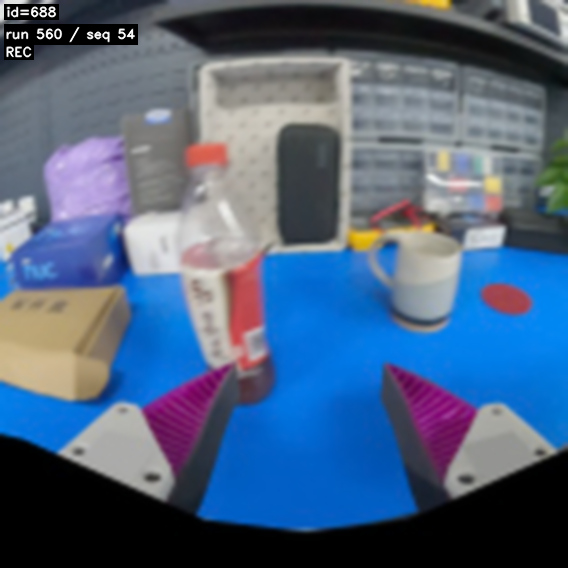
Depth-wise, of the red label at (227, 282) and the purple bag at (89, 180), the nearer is the red label.
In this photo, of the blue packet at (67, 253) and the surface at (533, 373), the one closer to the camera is the surface at (533, 373).
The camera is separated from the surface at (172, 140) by 52.0 centimetres.
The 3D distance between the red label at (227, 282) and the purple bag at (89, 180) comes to 50.7 centimetres.
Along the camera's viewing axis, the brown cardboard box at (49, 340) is 27.2 centimetres out.
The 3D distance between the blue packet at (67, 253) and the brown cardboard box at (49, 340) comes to 19.2 centimetres.
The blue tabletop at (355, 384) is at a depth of 31.0 centimetres.
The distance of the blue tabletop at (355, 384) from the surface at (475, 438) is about 24.3 centimetres.
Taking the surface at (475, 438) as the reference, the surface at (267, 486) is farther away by 14.2 centimetres.
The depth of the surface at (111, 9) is 50.3 centimetres.
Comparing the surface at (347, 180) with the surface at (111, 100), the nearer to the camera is the surface at (347, 180).
